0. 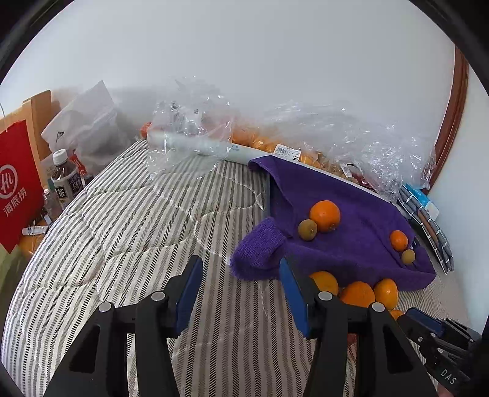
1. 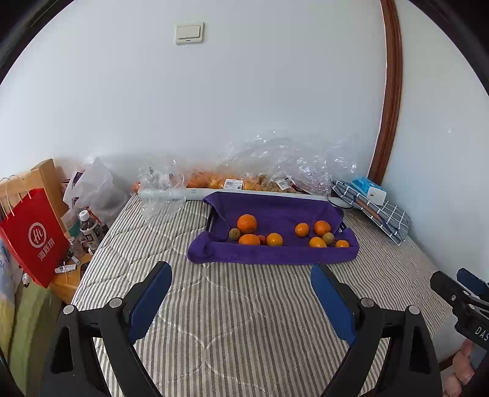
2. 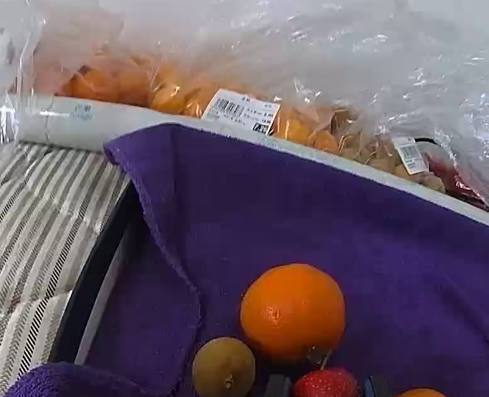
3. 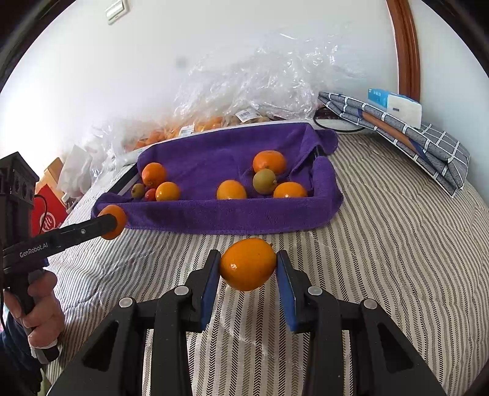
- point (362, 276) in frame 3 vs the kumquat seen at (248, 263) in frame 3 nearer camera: the kumquat seen at (248, 263) in frame 3
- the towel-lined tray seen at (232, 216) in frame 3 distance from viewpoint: 174 millimetres
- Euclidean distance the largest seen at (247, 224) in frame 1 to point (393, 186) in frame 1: 690 millimetres
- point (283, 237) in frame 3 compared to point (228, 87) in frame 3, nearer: point (283, 237) in frame 3
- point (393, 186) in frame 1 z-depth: 613 millimetres
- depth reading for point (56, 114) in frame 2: 243 millimetres
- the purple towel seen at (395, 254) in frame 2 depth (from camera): 241 millimetres
